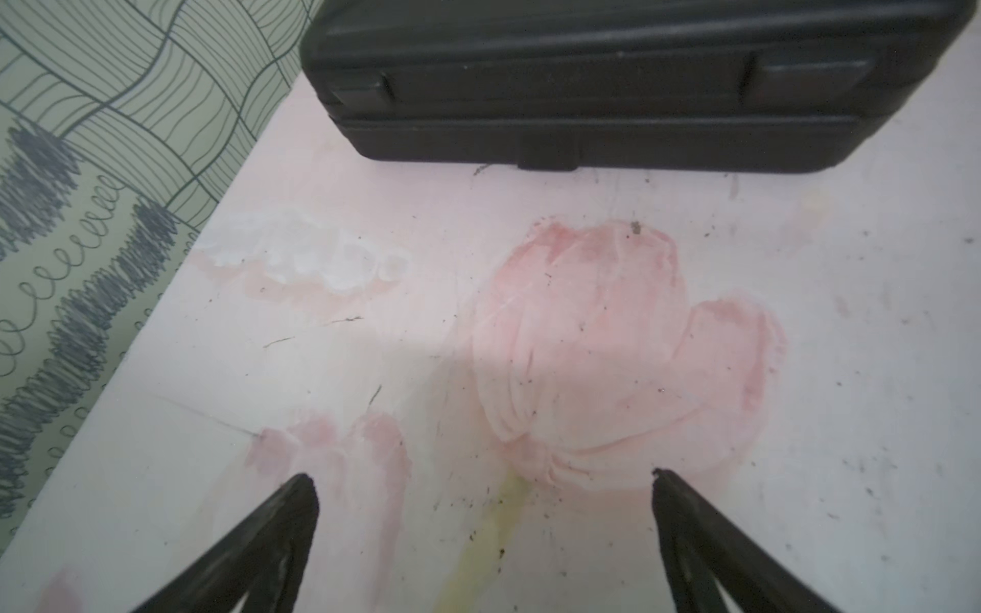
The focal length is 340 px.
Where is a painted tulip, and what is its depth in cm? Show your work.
Position in the image: (610, 345)
Edge pixels: (528, 479), (682, 279)
Apparent size = √((682 - 528)² + (479 - 279)²) = 252 px
Real size ≈ 9.4 cm
Distance = focal length × real size / apparent size = 340 × 9.4 / 252 = 12.7 cm
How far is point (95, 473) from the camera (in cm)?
16.5
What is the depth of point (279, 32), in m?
0.288
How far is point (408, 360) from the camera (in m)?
0.151
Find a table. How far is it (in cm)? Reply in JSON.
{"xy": [849, 372], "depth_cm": 11.4}
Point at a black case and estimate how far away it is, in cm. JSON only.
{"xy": [584, 79], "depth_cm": 12.5}
